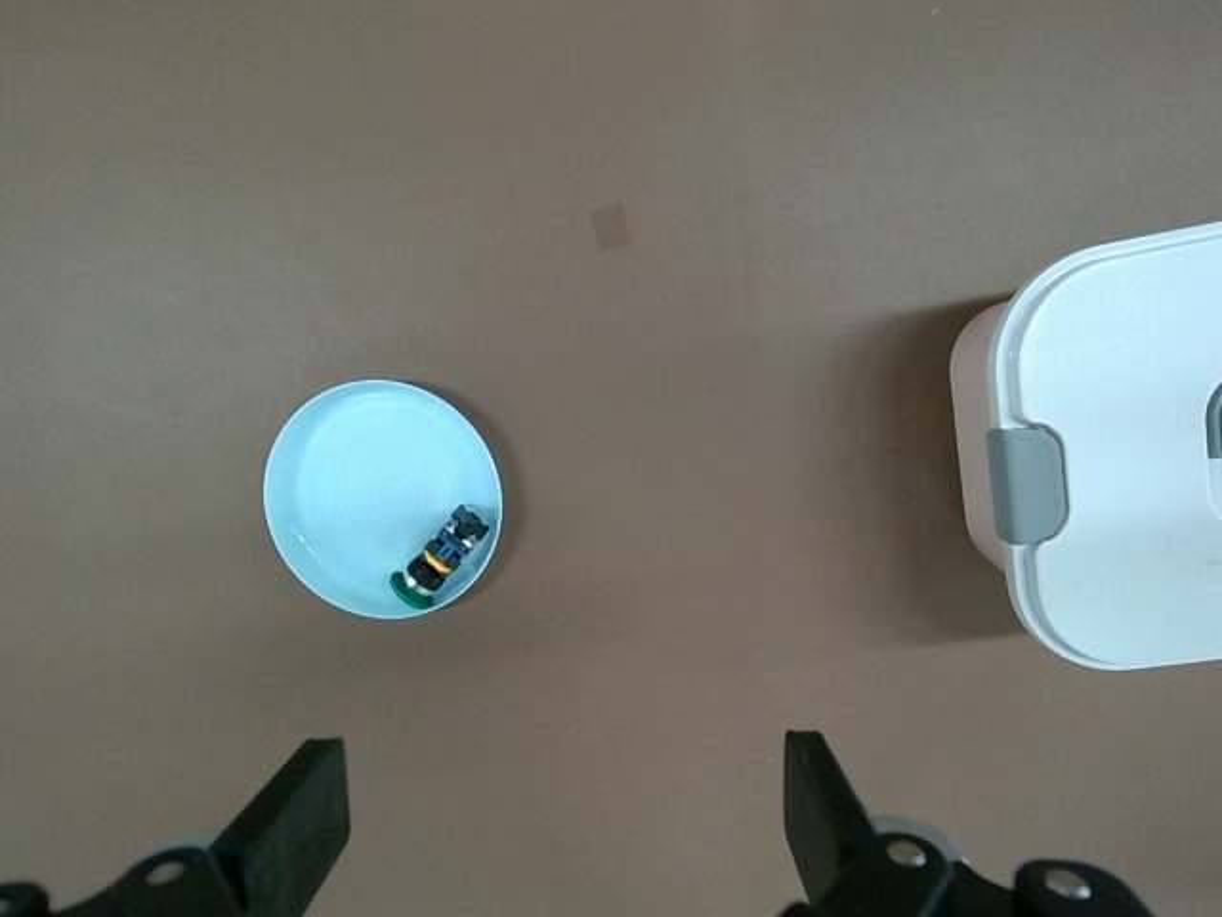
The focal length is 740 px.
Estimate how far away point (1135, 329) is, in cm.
38.9
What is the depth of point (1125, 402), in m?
0.39
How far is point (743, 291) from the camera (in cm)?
54.0
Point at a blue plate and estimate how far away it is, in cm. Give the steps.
Pixel: (365, 480)
Edges: (295, 412), (471, 588)
Apparent size = √((471 - 295)² + (588 - 412)²) = 249 px
Real size ≈ 18.8 cm
Depth = focal length · real size / apparent size = 740 · 18.8 / 249 = 55.9 cm
